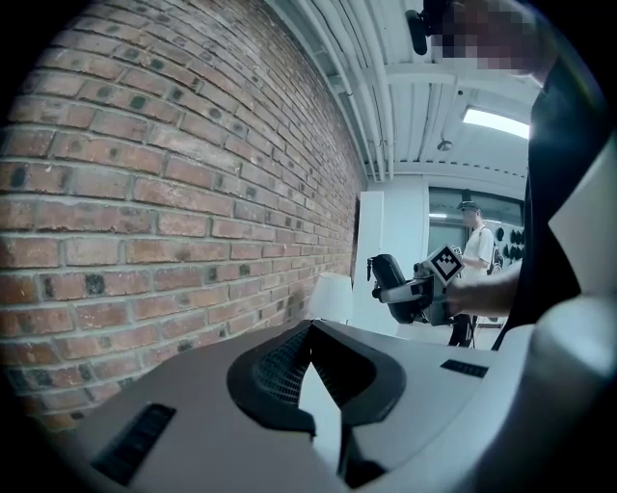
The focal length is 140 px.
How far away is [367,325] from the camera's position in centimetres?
158.9

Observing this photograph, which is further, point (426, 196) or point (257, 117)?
point (426, 196)

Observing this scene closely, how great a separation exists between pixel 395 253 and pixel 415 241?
0.446m

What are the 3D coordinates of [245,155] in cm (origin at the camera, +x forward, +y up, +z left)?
(38.1, 27.7, 19.2)

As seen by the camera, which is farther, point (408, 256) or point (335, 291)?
point (408, 256)

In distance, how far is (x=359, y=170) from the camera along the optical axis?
1920 millimetres

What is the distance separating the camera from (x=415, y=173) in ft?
7.657

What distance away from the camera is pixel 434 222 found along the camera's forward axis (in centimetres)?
241.5

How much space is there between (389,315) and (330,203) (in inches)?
57.12

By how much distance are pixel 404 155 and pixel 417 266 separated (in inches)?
119.88

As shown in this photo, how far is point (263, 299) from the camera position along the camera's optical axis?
1.667ft

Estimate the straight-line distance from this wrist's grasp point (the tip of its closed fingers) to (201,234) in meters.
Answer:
0.339

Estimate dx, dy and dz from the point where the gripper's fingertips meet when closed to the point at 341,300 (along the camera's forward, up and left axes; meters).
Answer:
(0.485, -0.183, -0.135)

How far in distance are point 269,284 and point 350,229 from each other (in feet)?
4.147

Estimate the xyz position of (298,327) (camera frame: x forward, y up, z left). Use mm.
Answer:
(97, -59, 7)

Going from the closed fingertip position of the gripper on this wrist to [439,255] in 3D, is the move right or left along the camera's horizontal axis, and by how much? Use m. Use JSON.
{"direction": "right", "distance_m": 0.250}

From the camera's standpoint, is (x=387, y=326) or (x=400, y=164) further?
(x=400, y=164)

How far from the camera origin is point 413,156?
216.5cm

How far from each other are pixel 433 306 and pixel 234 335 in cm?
53.8

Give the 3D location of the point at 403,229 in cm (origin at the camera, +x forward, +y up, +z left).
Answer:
(239.7, 30.6, -175.0)

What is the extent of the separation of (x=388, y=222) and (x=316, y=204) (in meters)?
2.237

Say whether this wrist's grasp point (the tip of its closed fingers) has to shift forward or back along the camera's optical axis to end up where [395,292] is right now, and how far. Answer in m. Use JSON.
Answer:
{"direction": "forward", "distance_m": 0.133}

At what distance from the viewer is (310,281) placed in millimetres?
830

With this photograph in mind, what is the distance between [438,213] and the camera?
2.386 m

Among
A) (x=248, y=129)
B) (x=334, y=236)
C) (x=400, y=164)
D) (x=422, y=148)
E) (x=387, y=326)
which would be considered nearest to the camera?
(x=248, y=129)

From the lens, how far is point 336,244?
1199 millimetres

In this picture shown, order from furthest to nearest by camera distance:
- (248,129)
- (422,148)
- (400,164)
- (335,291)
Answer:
(400,164)
(422,148)
(335,291)
(248,129)
